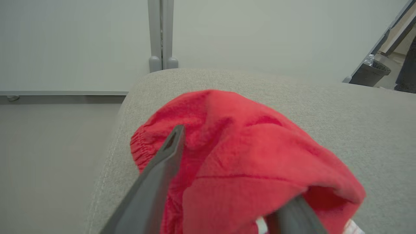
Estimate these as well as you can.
What distance is there between pixel (368,142) and pixel (104,178) in inches? Answer: ~13.6 inches
checking depth order, pixel (44,195) or pixel (200,57) nearer the camera? Answer: pixel (44,195)
distance camera pixel (154,99)
Measure in inches. Answer: ~9.8 inches
Give me the range from the camera to pixel (368,142). Measure in inches. Answer: ~8.6 inches
Relative to the camera, is pixel (103,177) nearer than pixel (278,60)? Return a boolean. Answer: true
What's the camera's distance to pixel (104,178) in inches? Answer: ~6.7 inches
If I drew a straight line from pixel (200,57) to pixel (154,99), how long would it be in inches? Answer: ~17.2 inches
Let me check the distance from pixel (103,177) to pixel (278,60). Measure in inches. Answer: ~29.9 inches
